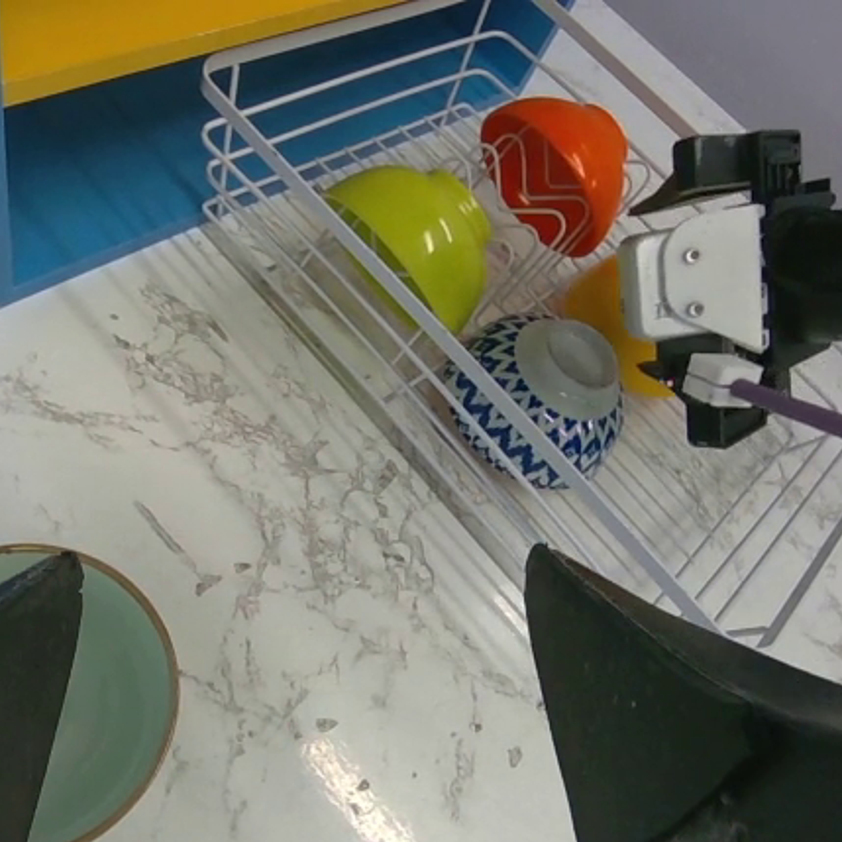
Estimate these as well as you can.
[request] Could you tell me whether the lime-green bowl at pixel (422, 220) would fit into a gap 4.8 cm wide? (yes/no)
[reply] No
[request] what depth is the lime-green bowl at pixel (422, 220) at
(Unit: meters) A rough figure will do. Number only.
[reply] 0.40
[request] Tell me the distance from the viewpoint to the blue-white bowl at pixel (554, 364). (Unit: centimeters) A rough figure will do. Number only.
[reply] 43
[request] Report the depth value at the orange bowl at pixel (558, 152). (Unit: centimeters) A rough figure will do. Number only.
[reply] 45
